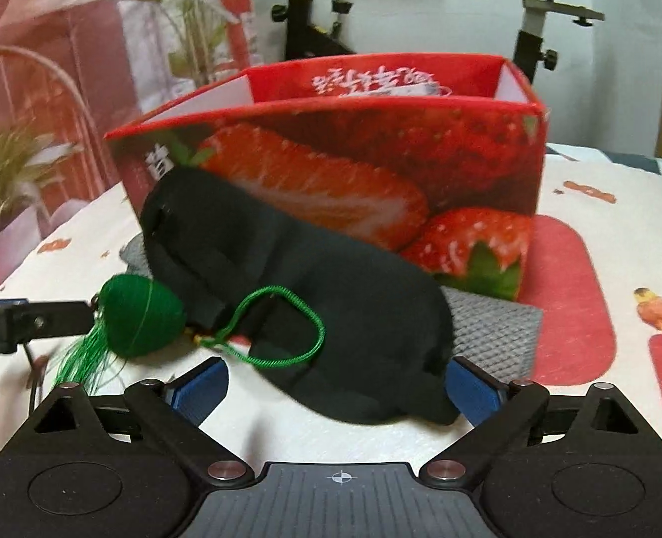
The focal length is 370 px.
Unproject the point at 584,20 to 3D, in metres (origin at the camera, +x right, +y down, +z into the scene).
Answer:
(0.599, -0.597, 0.582)

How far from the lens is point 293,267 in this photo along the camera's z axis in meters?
0.207

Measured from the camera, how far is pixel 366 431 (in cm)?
17.1

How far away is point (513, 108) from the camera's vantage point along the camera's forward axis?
146 millimetres

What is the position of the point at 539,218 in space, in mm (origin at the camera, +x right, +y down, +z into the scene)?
(187, -46, 296)

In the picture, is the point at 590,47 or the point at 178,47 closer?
the point at 178,47

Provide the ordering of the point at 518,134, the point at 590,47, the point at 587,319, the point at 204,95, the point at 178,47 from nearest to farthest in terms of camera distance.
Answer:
the point at 518,134 < the point at 587,319 < the point at 204,95 < the point at 178,47 < the point at 590,47

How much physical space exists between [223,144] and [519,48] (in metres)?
0.831

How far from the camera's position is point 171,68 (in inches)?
23.46

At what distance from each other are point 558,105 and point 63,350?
1318 millimetres

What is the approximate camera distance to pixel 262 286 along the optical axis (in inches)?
8.39

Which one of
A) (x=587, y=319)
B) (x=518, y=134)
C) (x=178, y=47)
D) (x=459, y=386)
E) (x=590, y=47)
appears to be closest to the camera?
(x=459, y=386)

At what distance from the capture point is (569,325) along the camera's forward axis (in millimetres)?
199

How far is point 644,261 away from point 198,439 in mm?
331

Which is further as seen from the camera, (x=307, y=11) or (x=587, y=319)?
(x=307, y=11)

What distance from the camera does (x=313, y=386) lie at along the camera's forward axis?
0.190 metres

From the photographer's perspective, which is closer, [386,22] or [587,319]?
[587,319]

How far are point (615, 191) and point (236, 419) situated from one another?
1.386 ft

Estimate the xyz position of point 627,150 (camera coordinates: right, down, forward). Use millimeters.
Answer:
(692, -280, 634)

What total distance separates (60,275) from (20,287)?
0.248 feet

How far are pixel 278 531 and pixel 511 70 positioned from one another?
1.121 ft

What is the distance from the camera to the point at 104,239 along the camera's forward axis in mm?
385

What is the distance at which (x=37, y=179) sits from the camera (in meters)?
0.399
